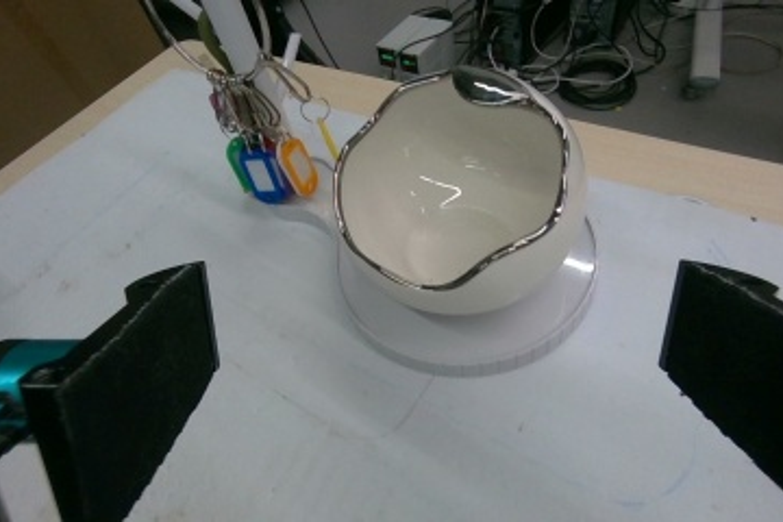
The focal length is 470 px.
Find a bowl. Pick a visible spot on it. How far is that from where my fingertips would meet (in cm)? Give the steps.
Where the fingertips would meet: pixel (424, 287), depth ≈ 11.2 cm
Bowl: pixel (460, 192), depth ≈ 30.6 cm
Forward = object depth − fingertip depth = 30.6 − 11.2 = 19.4 cm
Right of the fingertips ≈ 3.8 cm
Down from the fingertips ≈ -5.0 cm
Total distance = √(forward² + right² + down²) = √(19.4² + 3.8² + (-5.0)²) = 20.4 cm
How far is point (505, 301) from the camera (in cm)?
23.9
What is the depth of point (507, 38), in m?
1.49
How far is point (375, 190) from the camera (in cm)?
28.6
